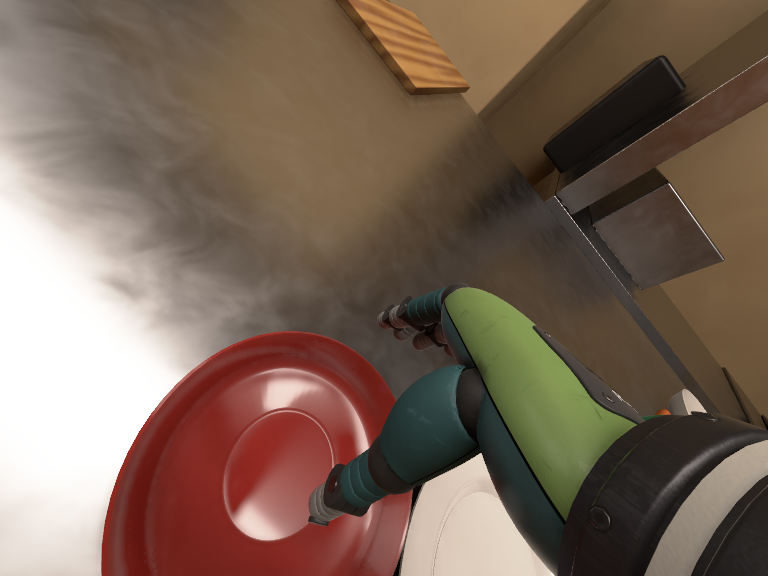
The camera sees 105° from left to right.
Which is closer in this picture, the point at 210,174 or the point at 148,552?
the point at 148,552

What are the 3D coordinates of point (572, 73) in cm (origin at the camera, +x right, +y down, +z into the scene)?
(95.2, -108.3, 148.5)

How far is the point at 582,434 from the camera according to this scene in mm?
65

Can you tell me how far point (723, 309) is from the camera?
1663mm

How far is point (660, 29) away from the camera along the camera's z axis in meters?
1.284

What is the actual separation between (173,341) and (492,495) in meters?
0.333

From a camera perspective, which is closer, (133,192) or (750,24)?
(133,192)

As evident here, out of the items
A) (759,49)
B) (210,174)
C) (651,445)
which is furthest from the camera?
(759,49)

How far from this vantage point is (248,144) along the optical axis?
324mm

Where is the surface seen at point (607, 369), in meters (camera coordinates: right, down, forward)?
(0.518, 0.189, 0.681)

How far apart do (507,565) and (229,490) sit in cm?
27.6

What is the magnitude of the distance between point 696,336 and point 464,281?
6.752 feet

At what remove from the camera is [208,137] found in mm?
296

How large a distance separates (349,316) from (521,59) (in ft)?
4.211

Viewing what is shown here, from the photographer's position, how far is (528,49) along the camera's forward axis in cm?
105.7

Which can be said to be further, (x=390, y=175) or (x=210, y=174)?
(x=390, y=175)

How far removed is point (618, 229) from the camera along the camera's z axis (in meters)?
1.160

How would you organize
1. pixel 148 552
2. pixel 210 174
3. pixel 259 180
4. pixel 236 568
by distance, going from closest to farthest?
pixel 148 552 → pixel 236 568 → pixel 210 174 → pixel 259 180

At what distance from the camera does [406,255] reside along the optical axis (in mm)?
408

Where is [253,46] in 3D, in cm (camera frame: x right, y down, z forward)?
(-18.0, -33.3, 40.6)

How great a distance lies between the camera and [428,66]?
797mm

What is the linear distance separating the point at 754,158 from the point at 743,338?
1016 mm

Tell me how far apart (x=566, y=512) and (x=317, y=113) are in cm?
49.3
